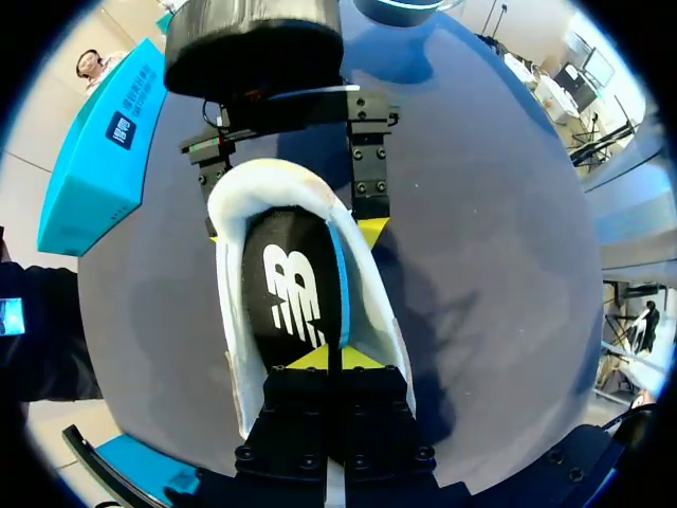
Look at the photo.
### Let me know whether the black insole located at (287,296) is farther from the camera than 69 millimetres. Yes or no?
Yes

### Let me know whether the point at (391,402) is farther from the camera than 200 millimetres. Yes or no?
No

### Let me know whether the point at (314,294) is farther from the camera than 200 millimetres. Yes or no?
No

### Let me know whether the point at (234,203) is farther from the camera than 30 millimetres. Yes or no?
Yes

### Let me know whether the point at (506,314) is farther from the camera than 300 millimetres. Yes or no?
No

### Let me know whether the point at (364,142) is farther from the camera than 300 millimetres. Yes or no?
No

